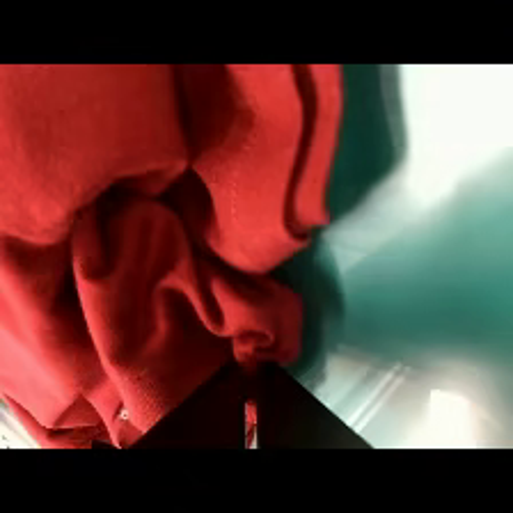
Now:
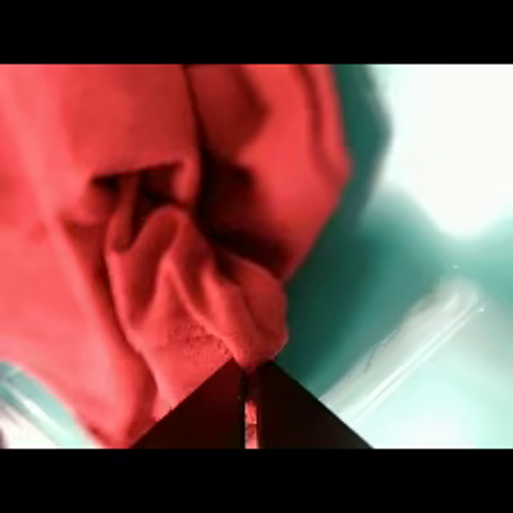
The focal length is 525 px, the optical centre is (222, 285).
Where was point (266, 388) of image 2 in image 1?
on the gripper
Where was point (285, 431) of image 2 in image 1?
on the gripper
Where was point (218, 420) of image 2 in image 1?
on the gripper
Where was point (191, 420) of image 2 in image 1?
on the gripper
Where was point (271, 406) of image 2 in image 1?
on the gripper
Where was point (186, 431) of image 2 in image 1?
on the gripper
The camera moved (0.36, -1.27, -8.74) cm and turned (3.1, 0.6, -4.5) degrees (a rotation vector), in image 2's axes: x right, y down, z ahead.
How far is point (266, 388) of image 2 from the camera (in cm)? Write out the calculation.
Same point in image 1: it moves with the camera, so can't triangulate
Depth ≈ 13.7 cm
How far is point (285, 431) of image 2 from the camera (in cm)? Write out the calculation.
Same point in image 1: it moves with the camera, so can't triangulate
Depth ≈ 11.4 cm
